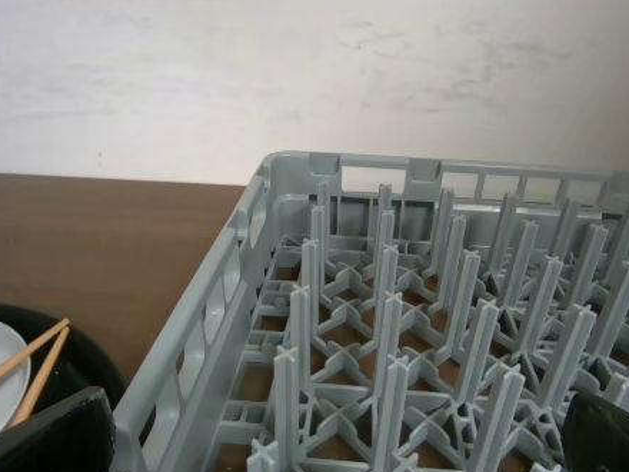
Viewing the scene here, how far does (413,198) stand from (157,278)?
0.843 ft

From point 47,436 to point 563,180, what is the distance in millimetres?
460

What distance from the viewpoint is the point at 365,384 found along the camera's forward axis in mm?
304

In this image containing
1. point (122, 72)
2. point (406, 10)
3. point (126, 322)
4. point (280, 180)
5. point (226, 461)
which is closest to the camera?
point (226, 461)

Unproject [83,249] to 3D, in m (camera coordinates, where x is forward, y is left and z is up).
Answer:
(0.486, 0.238, -0.014)

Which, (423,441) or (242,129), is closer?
(423,441)

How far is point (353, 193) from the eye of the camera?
0.46 m

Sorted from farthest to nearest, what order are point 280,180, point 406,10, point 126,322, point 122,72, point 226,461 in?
point 122,72
point 406,10
point 280,180
point 126,322
point 226,461

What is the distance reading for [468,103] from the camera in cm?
55.9

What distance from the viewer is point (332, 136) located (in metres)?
0.59

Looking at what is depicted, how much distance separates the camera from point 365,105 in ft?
1.88

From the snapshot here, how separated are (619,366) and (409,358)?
0.15m

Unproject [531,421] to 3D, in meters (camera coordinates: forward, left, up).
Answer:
(0.277, -0.133, -0.114)

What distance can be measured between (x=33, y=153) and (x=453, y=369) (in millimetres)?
615

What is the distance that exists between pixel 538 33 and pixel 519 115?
0.303ft

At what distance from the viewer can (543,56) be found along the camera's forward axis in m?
0.53

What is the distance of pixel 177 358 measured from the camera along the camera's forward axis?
232mm

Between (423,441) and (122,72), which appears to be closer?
(423,441)

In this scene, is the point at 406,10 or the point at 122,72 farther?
the point at 122,72

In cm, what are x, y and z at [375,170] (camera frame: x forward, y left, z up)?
(50.8, -6.7, 7.1)

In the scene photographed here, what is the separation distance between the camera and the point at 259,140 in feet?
1.99

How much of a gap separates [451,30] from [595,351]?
0.38m

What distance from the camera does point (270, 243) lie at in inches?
17.11
